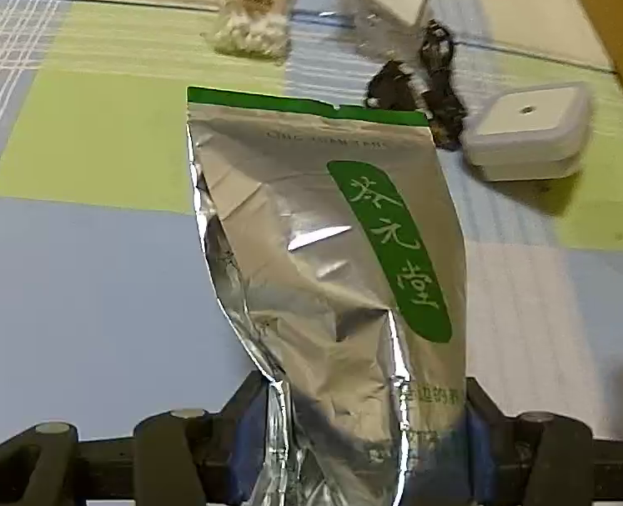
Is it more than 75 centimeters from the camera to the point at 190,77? nope
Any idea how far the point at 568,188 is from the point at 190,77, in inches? Close to 9.1 inches.
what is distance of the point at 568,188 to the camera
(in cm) About 34.3 centimeters.
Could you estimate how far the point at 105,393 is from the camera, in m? Somewhere near 0.233 meters.
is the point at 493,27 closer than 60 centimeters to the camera yep
